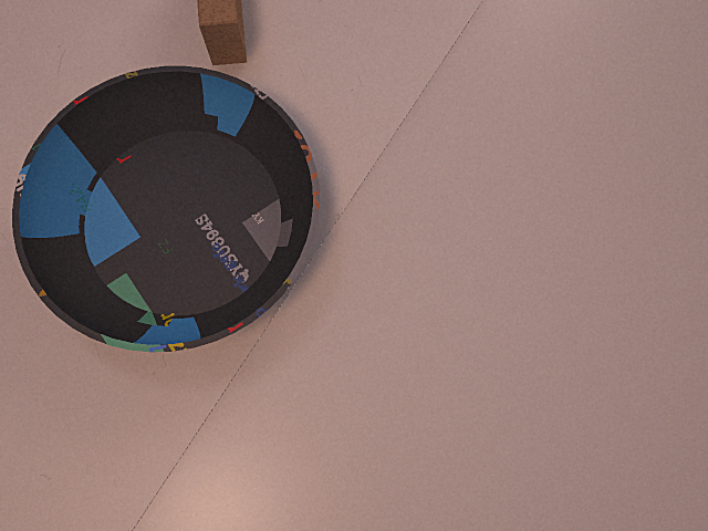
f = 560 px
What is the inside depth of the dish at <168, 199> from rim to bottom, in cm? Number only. 3
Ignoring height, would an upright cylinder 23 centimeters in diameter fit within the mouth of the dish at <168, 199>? no
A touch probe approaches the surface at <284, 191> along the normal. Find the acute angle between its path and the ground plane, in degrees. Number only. 38
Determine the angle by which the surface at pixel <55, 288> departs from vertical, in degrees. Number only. 25
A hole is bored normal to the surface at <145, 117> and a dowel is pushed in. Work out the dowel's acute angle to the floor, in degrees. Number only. 36
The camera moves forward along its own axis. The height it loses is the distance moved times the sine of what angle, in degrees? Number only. 76
